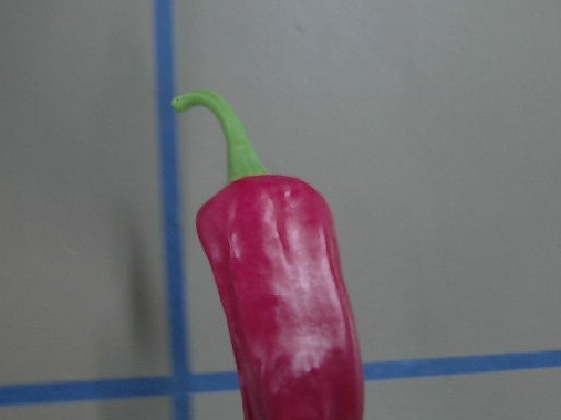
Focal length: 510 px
The point at (271,115) sits 0.28 m from the camera.
The point at (343,231) sits 0.29 m from the camera.
The point at (186,248) sits 0.27 m from the camera.
The point at (340,221) sits 0.29 m from the camera.
The point at (422,228) sits 0.29 m from the camera.
